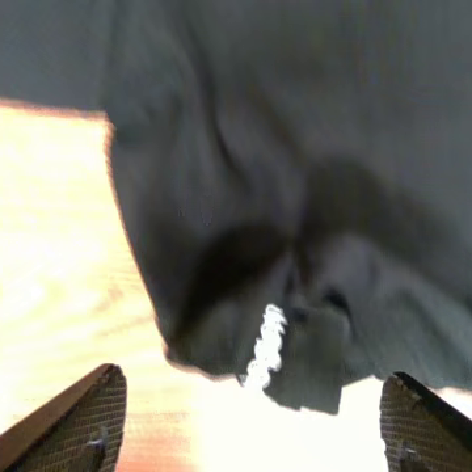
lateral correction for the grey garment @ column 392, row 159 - right
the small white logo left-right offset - right by 4 mm
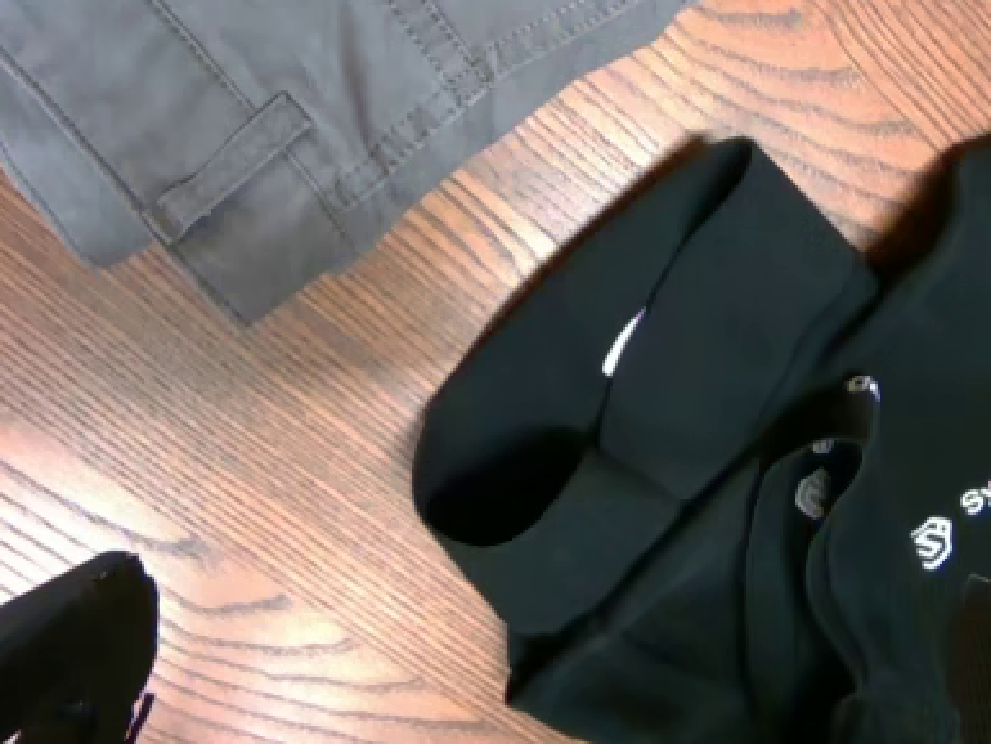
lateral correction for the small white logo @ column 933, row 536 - right
